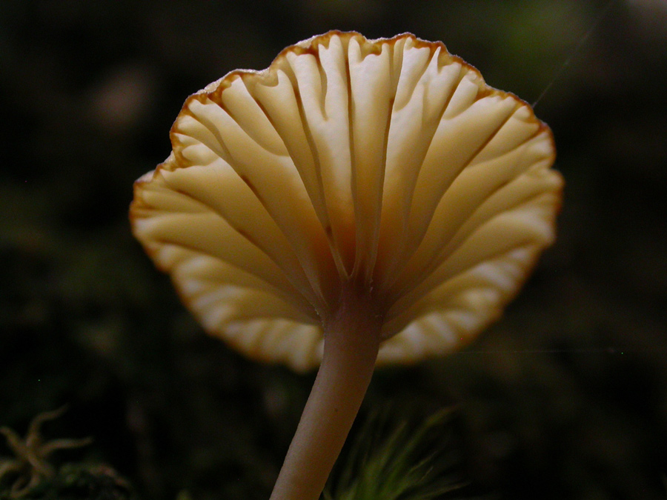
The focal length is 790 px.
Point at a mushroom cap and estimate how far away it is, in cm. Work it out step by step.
Pixel: (350, 197)
Edges: (130, 218), (560, 176)
Size in pixels = sqrt((560 - 130)^2 + (218 - 176)^2) = 432 px
Physical size ≈ 1.9 cm
Distance = focal length * physical size / size in pixels = 790 * 1.9 / 432 = 3.5 cm
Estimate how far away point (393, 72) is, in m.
0.03
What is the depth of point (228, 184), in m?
0.04
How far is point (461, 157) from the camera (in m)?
0.03
